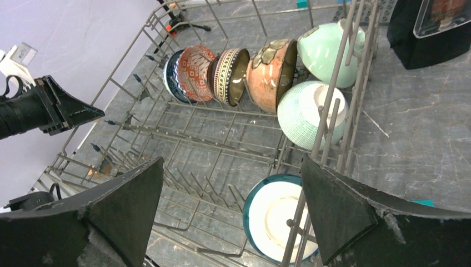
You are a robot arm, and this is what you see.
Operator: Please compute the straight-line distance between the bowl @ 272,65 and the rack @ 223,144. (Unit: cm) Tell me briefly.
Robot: About 20.7 cm, straight-line.
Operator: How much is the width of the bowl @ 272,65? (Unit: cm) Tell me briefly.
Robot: I'd estimate 7.6 cm.
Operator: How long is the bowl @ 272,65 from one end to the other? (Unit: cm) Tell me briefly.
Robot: I make the bowl @ 272,65 about 11.1 cm.
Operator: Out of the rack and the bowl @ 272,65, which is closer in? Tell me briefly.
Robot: The bowl is in front.
